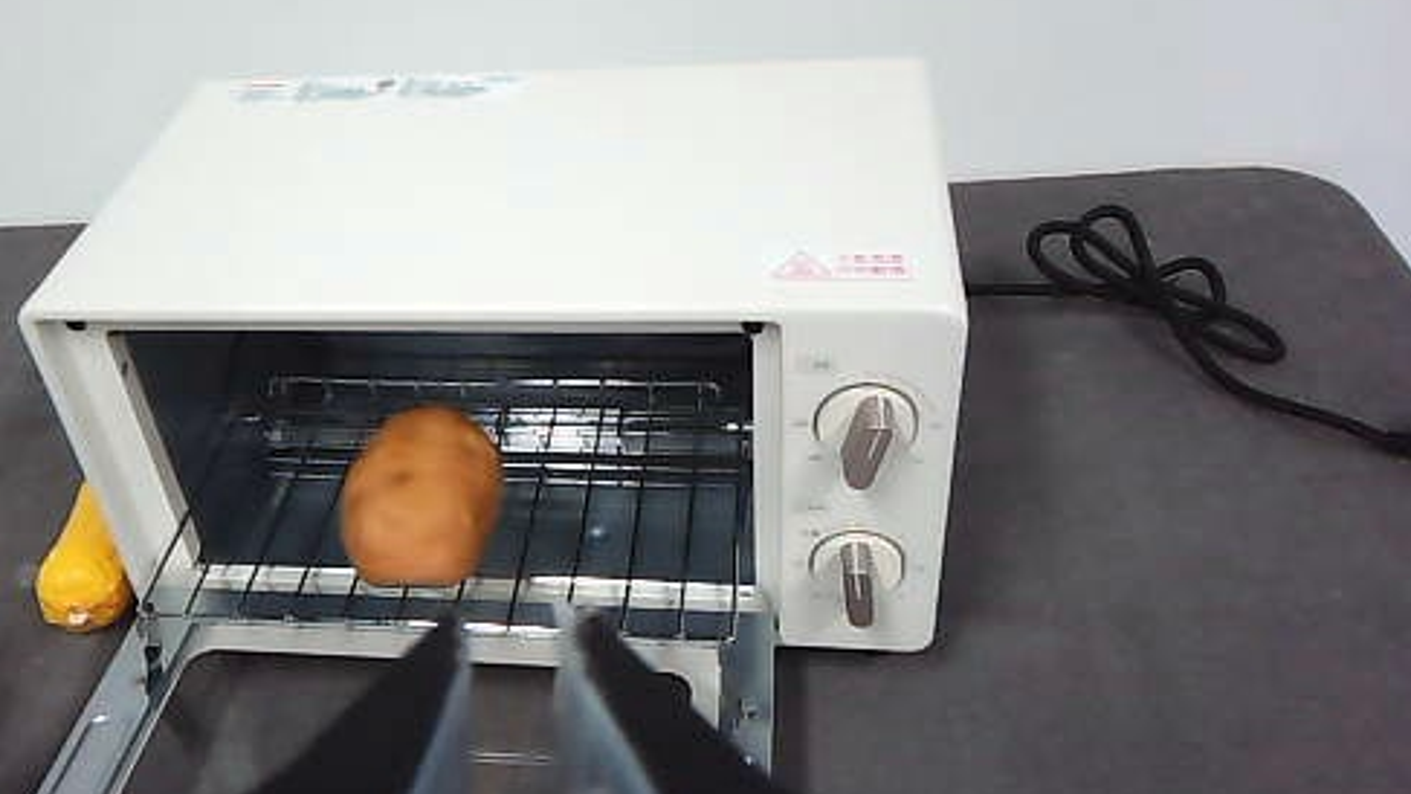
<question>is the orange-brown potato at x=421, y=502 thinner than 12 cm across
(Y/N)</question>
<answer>Y.</answer>
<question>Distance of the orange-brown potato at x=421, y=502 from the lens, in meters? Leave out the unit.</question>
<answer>0.51</answer>
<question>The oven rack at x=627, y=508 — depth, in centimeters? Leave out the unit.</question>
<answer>63</answer>
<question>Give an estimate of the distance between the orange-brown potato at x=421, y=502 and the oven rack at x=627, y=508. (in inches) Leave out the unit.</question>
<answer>6</answer>
